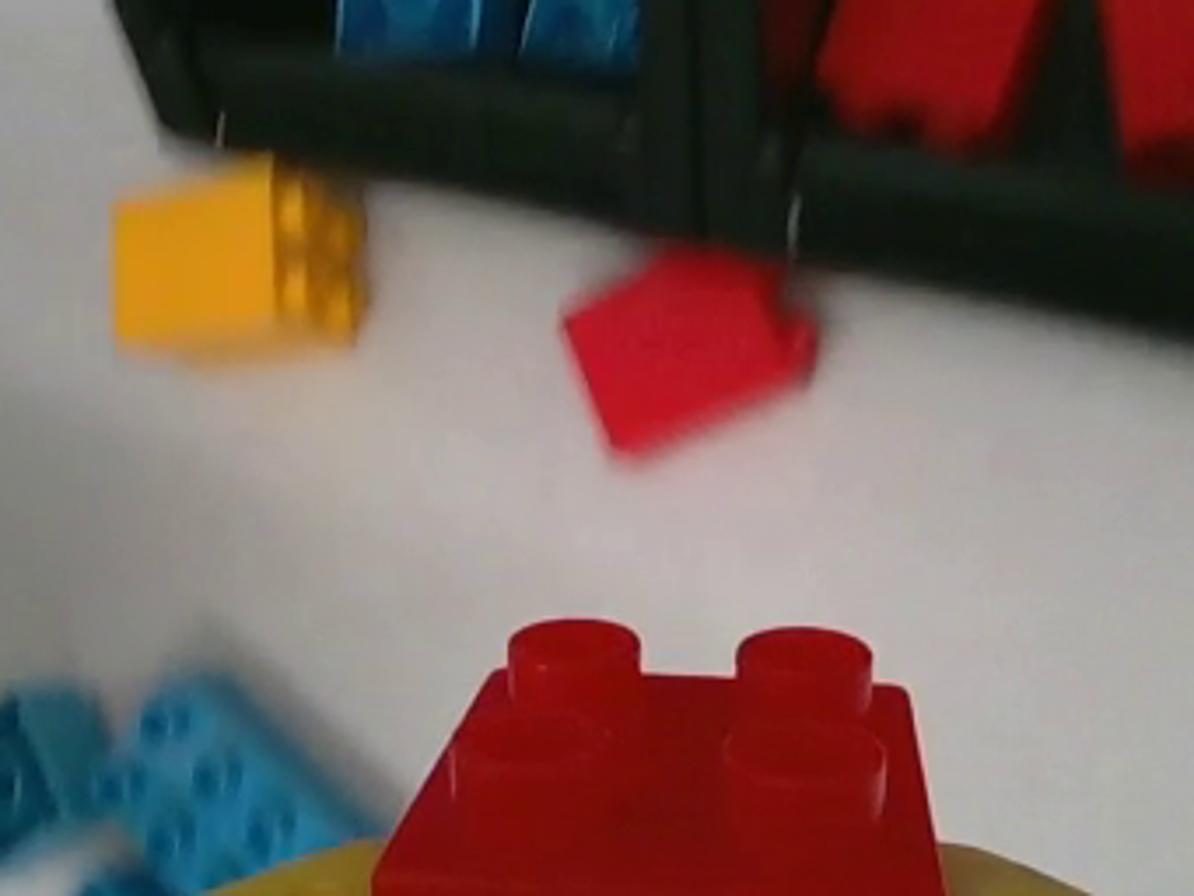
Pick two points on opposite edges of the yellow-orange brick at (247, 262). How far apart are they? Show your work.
True size ≈ 5.0 cm
Endpoints: (113, 262), (362, 262)
Size in the image = 362 - 113 = 249 px
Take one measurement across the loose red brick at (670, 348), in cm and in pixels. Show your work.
True size ≈ 4.3 cm
Endpoints: (586, 388), (792, 291)
Size in the image = sqrt((792 - 586)^2 + (388 - 291)^2) = 228 px
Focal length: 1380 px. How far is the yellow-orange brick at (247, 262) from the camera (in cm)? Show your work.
Depth = focal length * true size / size in the image = 1380 * 5.0 / 249 = 27.7 cm
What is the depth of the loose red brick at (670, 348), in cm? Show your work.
Depth = focal length * true size / size in the image = 1380 * 4.3 / 228 = 26.0 cm
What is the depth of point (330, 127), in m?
0.263
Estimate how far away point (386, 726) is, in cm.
28.1
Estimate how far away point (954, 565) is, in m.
0.250
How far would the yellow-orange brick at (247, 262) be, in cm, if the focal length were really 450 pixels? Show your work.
Depth = focal length * true size / size in the image = 450 * 5.0 / 249 = 9.0 cm
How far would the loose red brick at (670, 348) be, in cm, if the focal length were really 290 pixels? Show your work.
Depth = focal length * true size / size in the image = 290 * 4.3 / 228 = 5.5 cm
